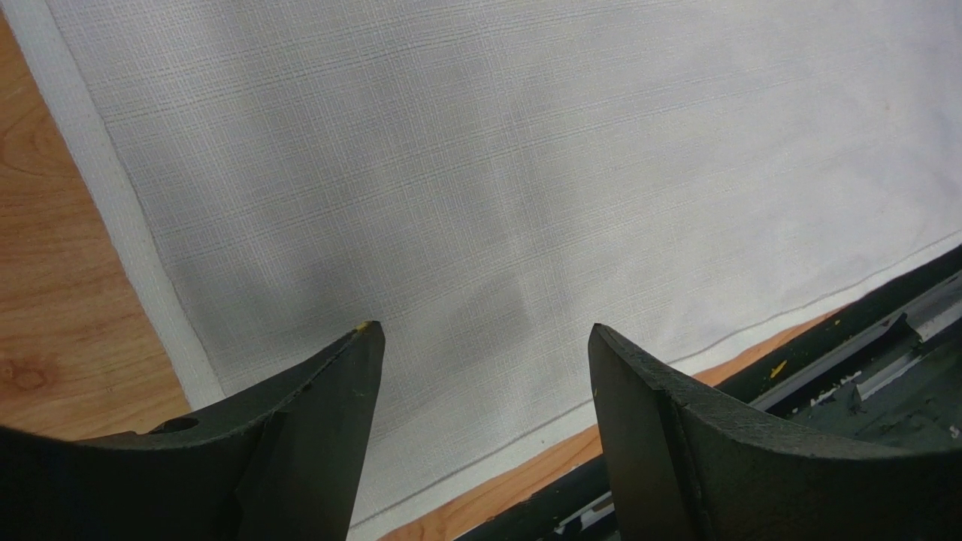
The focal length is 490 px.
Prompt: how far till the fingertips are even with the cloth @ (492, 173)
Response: 5.0 centimeters

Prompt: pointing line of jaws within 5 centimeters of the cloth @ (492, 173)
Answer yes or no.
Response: Yes

